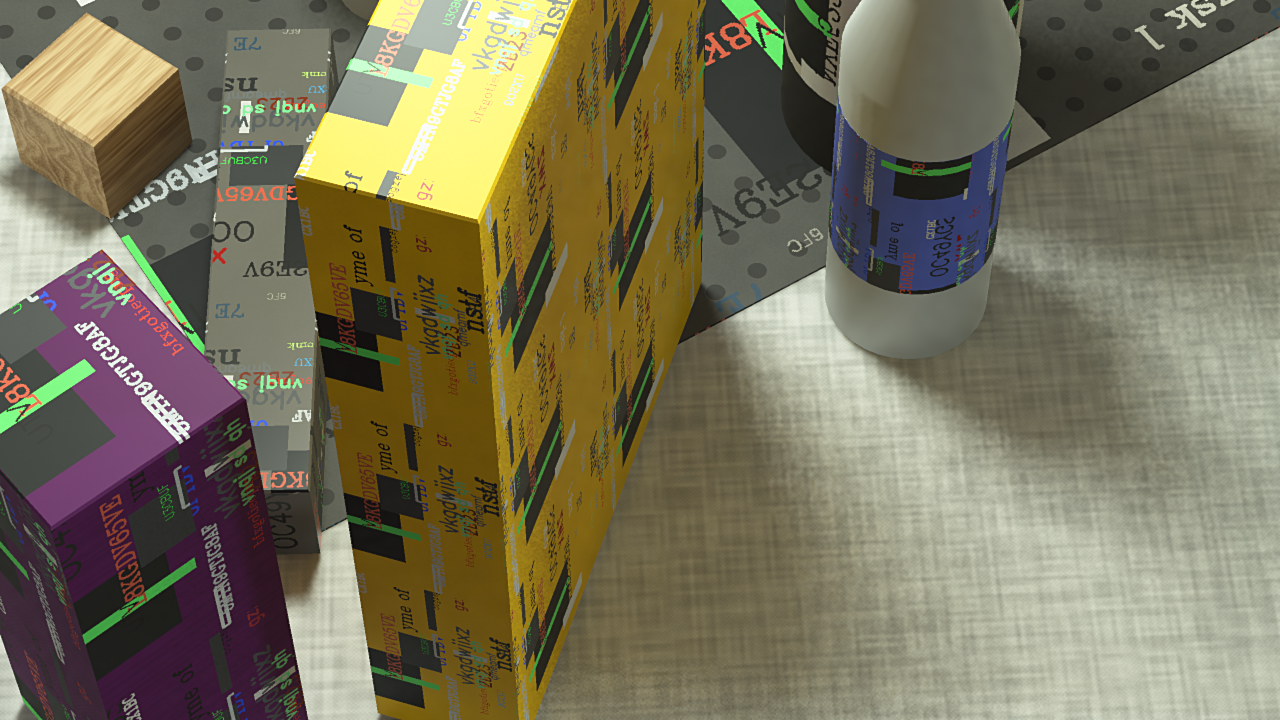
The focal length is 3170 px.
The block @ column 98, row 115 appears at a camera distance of 1.16 meters.
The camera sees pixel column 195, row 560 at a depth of 0.95 meters.
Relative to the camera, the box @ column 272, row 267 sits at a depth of 1.13 meters.
